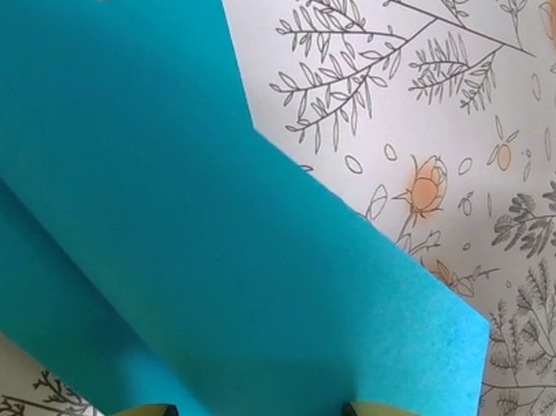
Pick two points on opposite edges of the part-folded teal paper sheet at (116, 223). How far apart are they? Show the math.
True size ≈ 6.9 cm
Opposite edges: (21, 345), (237, 71)
Apparent size = √((237 - 21)² + (345 - 71)²) = 349 px
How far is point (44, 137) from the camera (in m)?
0.080
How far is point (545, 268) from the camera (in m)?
0.220
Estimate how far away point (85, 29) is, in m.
0.079
